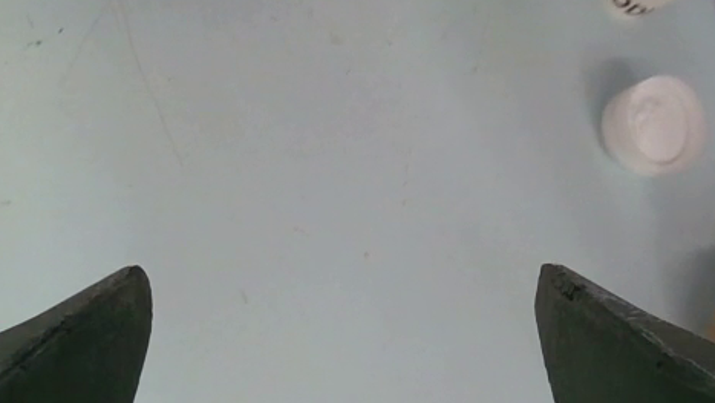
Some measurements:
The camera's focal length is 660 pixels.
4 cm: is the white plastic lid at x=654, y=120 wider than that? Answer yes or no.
Yes
